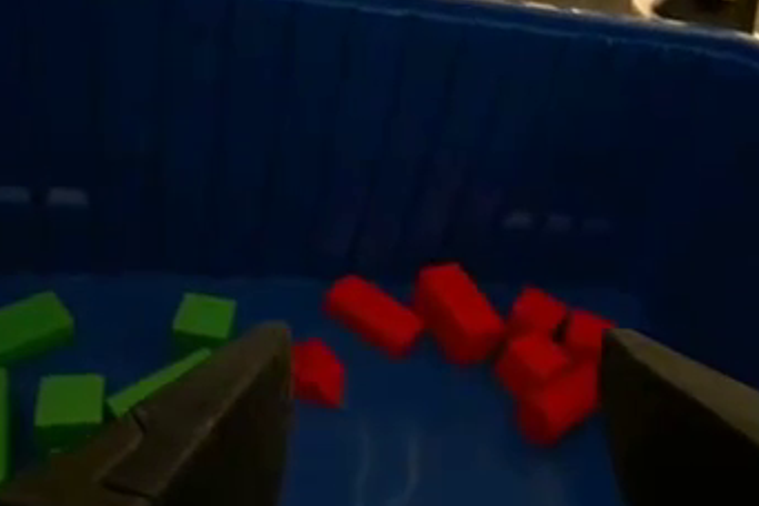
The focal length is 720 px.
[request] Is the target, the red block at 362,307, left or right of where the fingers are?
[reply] left
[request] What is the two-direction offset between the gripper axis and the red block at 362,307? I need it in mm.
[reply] 12 millimeters left / 150 millimeters down
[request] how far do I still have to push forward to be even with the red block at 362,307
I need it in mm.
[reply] 314 millimeters
